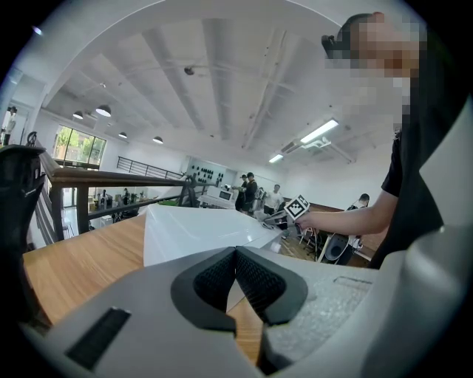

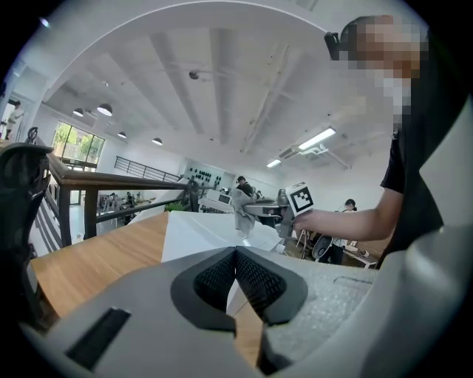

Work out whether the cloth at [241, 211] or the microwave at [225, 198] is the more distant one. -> the microwave
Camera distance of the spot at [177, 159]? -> 5.798 metres
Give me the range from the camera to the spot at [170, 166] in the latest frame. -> 5.743 metres
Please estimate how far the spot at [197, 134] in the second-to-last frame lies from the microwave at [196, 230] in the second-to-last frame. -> 6.500 metres
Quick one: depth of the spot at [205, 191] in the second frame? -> 3.204 metres
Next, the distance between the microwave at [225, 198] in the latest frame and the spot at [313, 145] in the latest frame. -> 2.665 metres
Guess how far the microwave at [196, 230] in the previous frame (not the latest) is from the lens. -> 0.255 metres
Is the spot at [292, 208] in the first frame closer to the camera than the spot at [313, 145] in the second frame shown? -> yes
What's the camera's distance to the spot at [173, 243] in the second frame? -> 0.297 metres
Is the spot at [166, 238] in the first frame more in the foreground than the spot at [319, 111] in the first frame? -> yes
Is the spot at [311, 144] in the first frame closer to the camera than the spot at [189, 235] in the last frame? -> no
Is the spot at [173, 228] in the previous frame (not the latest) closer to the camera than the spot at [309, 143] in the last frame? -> yes
